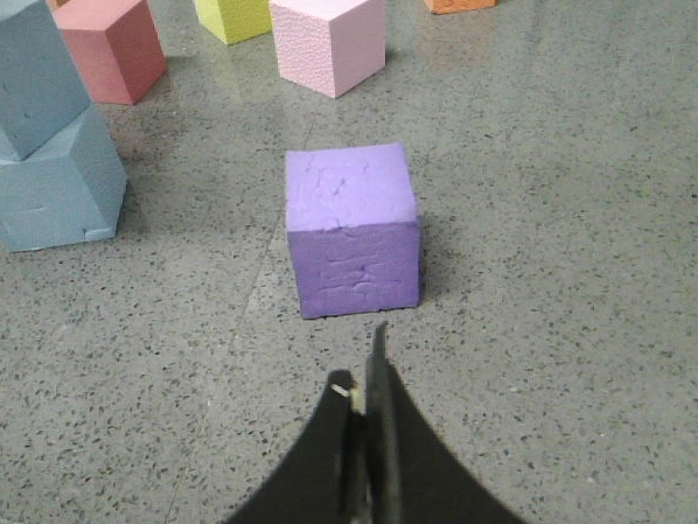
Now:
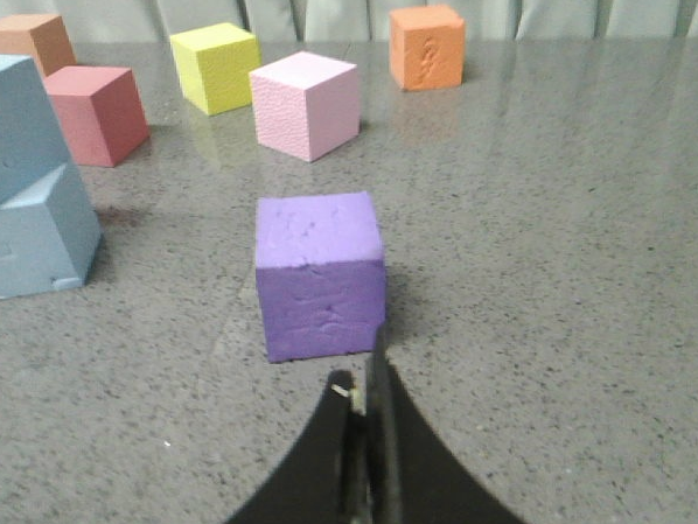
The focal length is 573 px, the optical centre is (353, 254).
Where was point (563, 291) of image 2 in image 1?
[600, 243]
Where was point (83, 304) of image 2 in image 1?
[116, 255]
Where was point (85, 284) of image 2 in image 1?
[116, 234]
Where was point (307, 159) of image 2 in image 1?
[332, 95]
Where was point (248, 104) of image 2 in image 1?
[268, 32]
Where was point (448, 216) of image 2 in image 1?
[481, 160]
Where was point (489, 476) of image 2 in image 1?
[522, 439]
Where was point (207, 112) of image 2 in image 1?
[225, 41]
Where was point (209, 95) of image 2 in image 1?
[227, 22]
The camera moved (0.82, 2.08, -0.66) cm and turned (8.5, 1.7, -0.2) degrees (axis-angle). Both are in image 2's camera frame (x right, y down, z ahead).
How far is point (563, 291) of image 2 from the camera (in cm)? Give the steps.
Same point in image 1: (600, 243)
Lens distortion: small
Corrected for the turn = (600, 243) rotated by (-8.5, -1.7, 0.2) degrees = (582, 329)
Disparity in y = 329 − 291 = 38 px
Pixels from centre = 329 − 254 = 75 px
Depth = (focal length × move down − pixels from centre × move ahead) / disparity = (573 × 2.08 − 75 × (-0.66)) / 38 = (1191.84 − (-49.5)) / 38 = 1241.34 / 38 = 32.7 cm
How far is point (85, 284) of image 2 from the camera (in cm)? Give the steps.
Same point in image 1: (116, 234)
Lens distortion: small
Corrected for the turn = (116, 234) rotated by (-8.5, -1.7, 0.2) degrees = (94, 319)
Disparity in y = 319 − 284 = 35 px
Pixels from centre = 319 − 254 = 65 px
Depth = (focal length × move down − pixels from centre × move ahead) / disparity = (573 × 2.08 − 65 × (-0.66)) / 35 = (1191.84 − (-42.9)) / 35 = 1234.74 / 35 = 35.3 cm
